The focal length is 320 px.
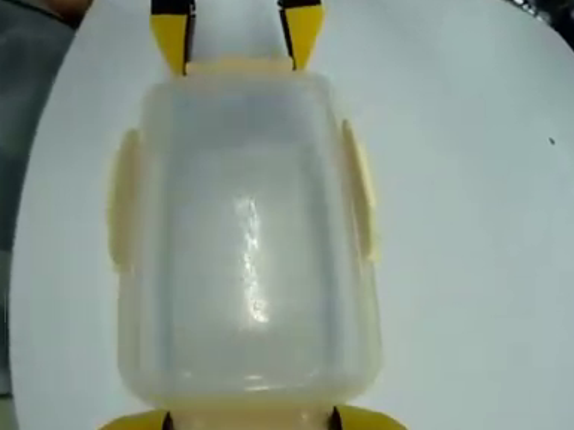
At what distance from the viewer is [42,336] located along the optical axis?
15.8cm

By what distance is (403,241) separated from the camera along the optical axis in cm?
21.3

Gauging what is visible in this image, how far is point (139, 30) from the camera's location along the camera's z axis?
0.29 metres

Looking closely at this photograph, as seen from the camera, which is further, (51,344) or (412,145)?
(412,145)

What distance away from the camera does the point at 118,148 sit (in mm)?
222

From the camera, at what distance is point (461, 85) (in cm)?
30.1

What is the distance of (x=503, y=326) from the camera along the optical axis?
19.5cm

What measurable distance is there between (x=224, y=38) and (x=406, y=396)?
350 mm

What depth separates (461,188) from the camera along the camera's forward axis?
0.24 meters

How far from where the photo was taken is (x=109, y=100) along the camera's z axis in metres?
0.24

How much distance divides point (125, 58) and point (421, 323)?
35.4cm

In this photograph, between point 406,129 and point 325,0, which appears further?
point 325,0

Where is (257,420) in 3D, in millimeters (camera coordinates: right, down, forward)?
(-9, 74, 97)

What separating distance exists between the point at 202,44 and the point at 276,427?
323 mm

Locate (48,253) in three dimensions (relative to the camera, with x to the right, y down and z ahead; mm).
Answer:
(-174, 23, 183)

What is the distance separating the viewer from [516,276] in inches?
8.41

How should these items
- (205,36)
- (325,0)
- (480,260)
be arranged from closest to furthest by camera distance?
(480,260)
(205,36)
(325,0)

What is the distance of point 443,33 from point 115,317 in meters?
0.50

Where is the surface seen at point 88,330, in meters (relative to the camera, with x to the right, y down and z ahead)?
(-0.128, 0.073, 0.165)

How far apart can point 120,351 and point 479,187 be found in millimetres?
306

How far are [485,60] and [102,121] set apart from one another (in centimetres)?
47.6

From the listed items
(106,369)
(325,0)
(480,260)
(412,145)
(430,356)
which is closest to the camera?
(106,369)

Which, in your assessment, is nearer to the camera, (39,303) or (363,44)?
(39,303)
